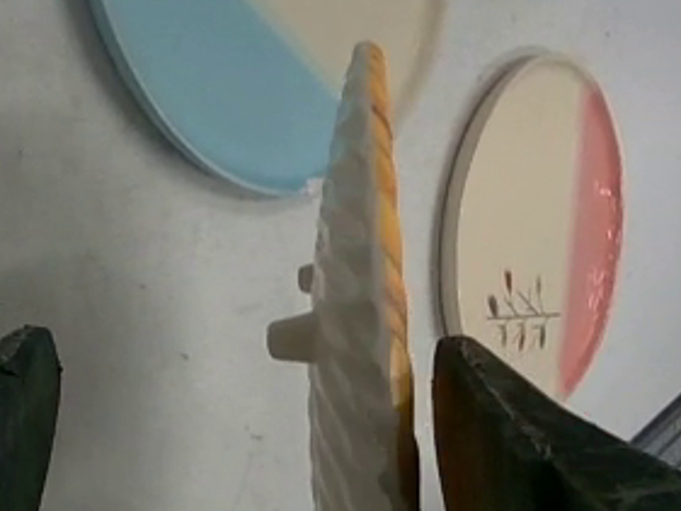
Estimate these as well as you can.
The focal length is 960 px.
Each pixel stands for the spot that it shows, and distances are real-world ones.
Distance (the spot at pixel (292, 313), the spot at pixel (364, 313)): 26.7 cm
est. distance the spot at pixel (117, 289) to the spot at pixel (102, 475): 6.4 cm
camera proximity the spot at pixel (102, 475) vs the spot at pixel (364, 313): the spot at pixel (364, 313)
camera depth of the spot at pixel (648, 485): 8.7 cm
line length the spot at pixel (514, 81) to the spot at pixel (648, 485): 43.7 cm
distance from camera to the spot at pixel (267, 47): 35.5 cm
